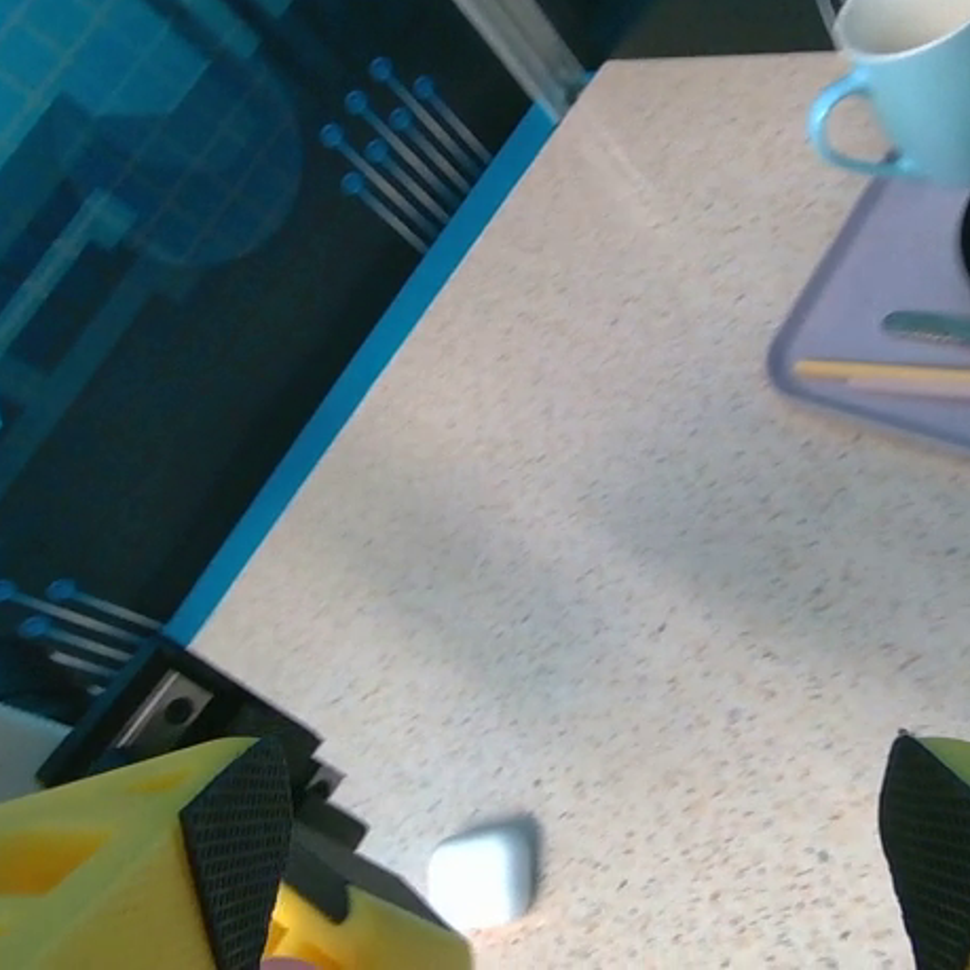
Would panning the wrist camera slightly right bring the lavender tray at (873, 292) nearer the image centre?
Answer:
yes
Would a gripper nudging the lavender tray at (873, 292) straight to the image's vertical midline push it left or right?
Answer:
left
